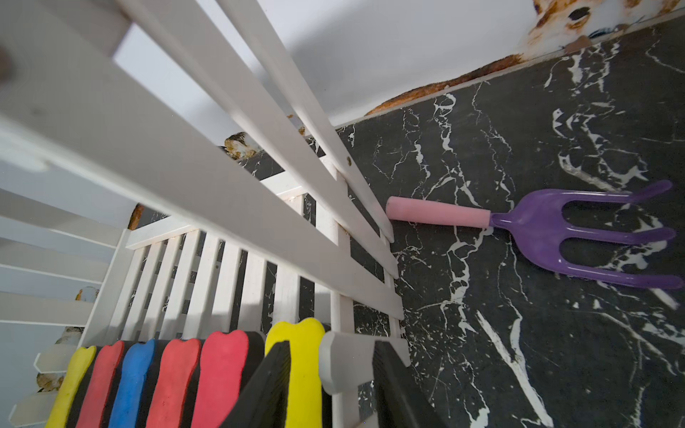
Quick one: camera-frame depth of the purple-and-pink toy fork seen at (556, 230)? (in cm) It's about 20.7 cm away.
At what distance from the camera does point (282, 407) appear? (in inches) It's roughly 3.0 in from the lens.
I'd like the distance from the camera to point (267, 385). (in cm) I'd say 6.8 cm.
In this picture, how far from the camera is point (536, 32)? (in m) I'd estimate 0.286 m.
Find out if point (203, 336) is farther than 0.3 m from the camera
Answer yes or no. no
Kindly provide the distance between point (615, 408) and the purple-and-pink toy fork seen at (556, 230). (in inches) Roughly 4.7 in in a straight line.
